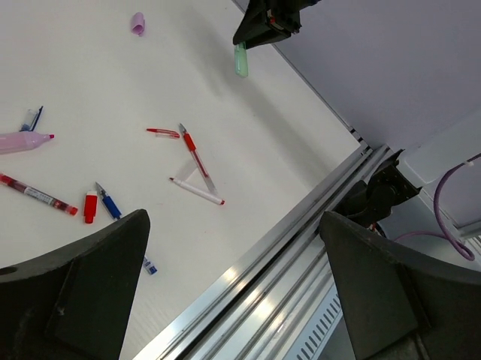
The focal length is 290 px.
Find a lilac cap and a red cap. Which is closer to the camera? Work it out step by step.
Lilac cap: pixel (138, 22), depth ≈ 53.6 cm
Red cap: pixel (90, 207), depth ≈ 35.1 cm
Compare the depths: 35.1 < 53.6
Closer to the camera: red cap
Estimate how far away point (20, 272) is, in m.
0.073
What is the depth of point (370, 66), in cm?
71.9
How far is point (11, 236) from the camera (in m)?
0.308
